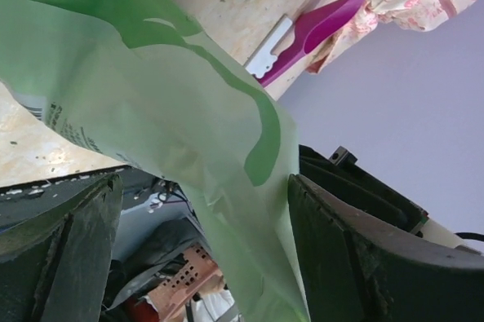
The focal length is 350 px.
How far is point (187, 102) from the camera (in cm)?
14.3
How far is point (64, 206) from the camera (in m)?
0.105
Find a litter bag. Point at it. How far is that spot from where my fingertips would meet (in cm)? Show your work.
Where the fingertips would meet: pixel (204, 181), depth ≈ 14.9 cm
Litter bag: pixel (162, 119), depth ≈ 14.1 cm
Forward = object depth - fingertip depth = 14.1 - 14.9 = -0.8 cm
Right of the fingertips ≈ -1.6 cm
Down from the fingertips ≈ -2.6 cm
Distance = sqrt(forward^2 + right^2 + down^2) = sqrt((-0.8)^2 + (-1.6)^2 + (-2.6)^2) = 3.2 cm
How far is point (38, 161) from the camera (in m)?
0.339
